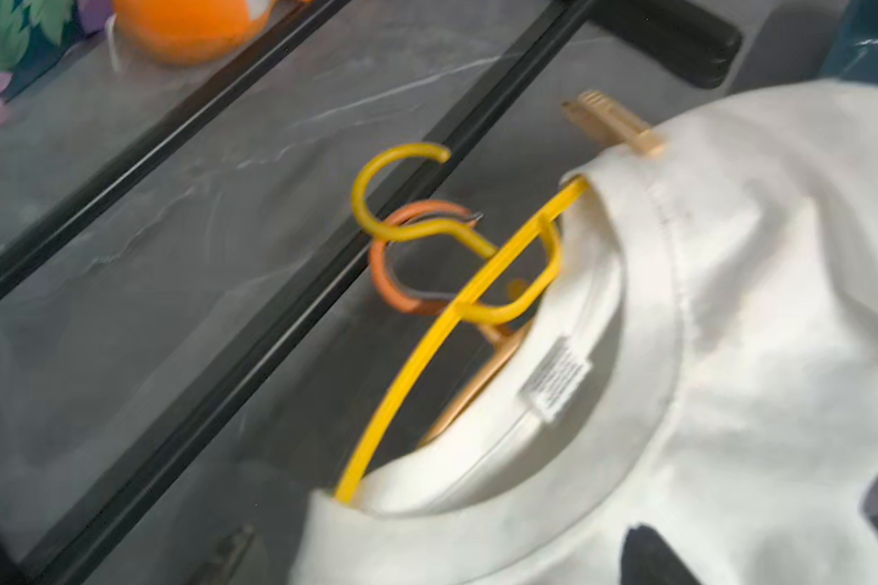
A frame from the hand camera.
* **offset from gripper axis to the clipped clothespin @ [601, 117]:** 79 mm right; 4 mm up
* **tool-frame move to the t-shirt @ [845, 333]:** 168 mm right; 57 mm down; 136 mm forward
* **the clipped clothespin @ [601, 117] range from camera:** 300 mm
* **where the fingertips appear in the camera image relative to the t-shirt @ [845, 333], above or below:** below
